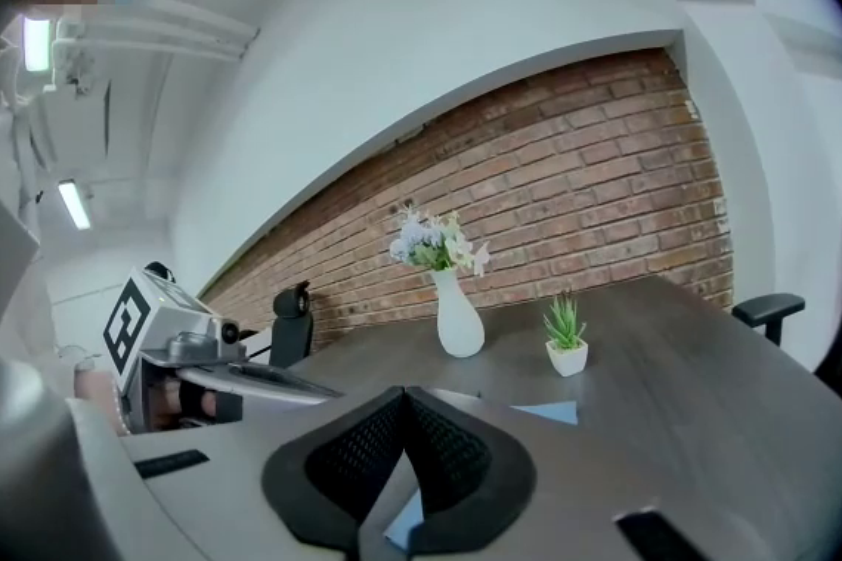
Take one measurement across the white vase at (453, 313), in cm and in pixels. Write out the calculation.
True size ≈ 8.6 cm
Edge pixels: (437, 316), (475, 310)
Size in pixels = √((475 - 437)² + (316 - 310)²) = 38 px
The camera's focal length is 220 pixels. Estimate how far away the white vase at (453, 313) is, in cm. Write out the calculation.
Depth = focal length · true size / size in pixels = 220 · 8.6 / 38 = 49.8 cm
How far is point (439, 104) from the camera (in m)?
0.59
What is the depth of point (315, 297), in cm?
121.9
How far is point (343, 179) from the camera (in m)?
0.95
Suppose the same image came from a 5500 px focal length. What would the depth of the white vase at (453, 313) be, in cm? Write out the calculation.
Depth = focal length · true size / size in pixels = 5500 · 8.6 / 38 = 1244.7 cm
